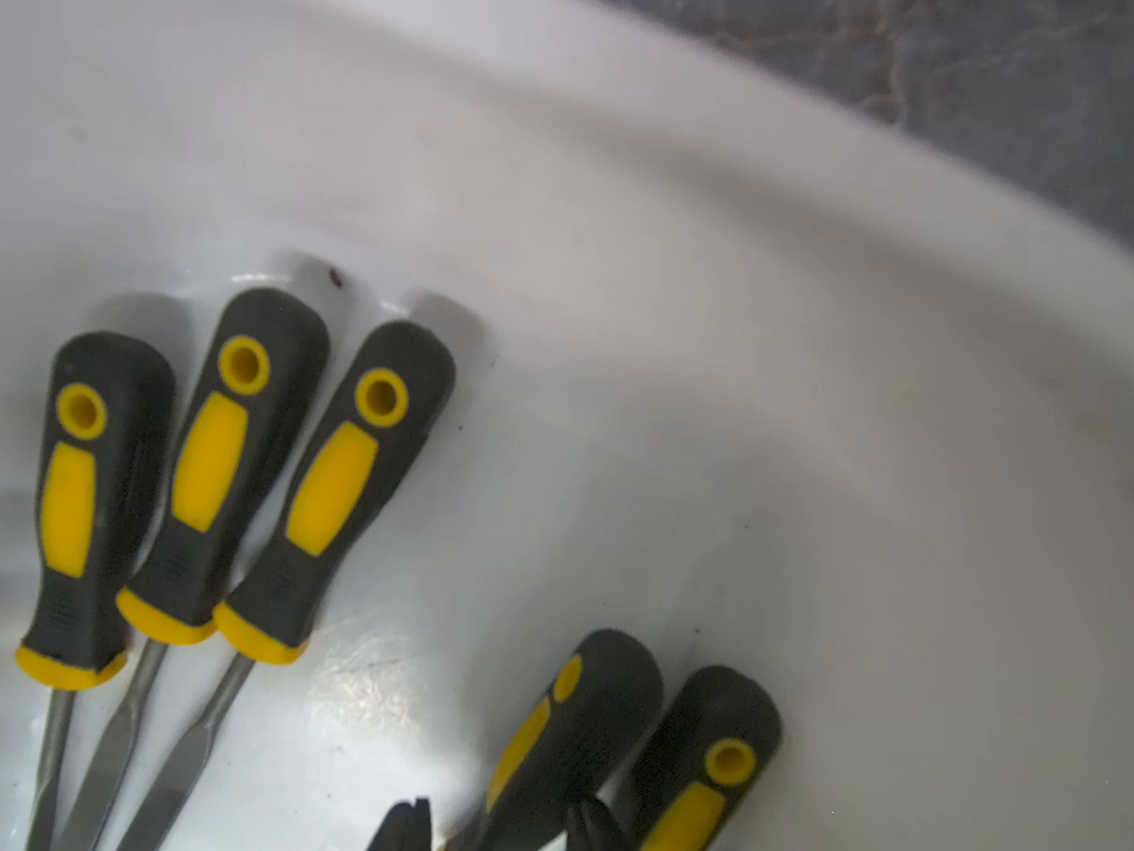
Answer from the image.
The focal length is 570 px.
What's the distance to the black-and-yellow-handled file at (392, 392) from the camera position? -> Depth: 3.7 in.
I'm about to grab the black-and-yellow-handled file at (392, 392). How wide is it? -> My estimate is 0.6 in.
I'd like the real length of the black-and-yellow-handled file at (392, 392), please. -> It's about 2.5 in long.
